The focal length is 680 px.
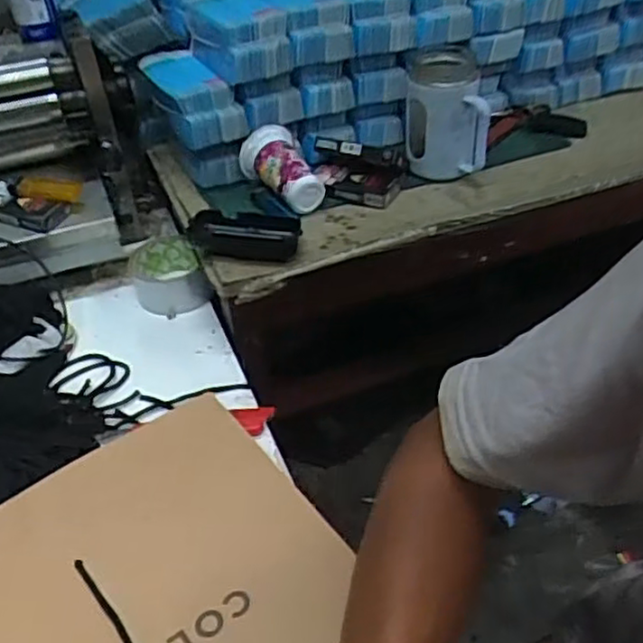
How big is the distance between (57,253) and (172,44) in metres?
0.282

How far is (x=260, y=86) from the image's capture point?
2.413 ft

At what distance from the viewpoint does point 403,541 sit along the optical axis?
39.7 centimetres

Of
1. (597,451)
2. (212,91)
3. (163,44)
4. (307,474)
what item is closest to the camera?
(597,451)

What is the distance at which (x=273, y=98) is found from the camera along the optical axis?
0.748 meters

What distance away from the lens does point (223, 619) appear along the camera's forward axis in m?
0.439

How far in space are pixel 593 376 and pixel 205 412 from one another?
31.6 centimetres

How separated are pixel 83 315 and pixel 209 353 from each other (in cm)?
16.1

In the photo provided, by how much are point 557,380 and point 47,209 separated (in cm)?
57.8

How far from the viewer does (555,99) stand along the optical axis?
0.906 metres

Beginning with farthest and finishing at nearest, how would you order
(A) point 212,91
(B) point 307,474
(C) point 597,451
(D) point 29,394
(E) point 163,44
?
(B) point 307,474 → (E) point 163,44 → (A) point 212,91 → (D) point 29,394 → (C) point 597,451

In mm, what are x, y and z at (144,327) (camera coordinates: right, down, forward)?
(-192, 6, 736)

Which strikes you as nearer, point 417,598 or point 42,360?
point 417,598

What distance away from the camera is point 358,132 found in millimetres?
825

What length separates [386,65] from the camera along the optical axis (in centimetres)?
78.6

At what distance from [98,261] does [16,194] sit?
0.110 metres

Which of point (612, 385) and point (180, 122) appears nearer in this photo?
point (612, 385)

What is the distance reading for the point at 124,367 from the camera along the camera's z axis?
68.8 cm

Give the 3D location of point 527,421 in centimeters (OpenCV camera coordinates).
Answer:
(11.1, 5.4, 36.6)

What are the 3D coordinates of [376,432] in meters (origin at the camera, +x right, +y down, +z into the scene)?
(0.114, 0.231, 1.420)

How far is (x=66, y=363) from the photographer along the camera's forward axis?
2.272 feet

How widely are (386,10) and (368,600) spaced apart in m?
0.622

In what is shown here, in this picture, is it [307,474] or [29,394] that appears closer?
[29,394]
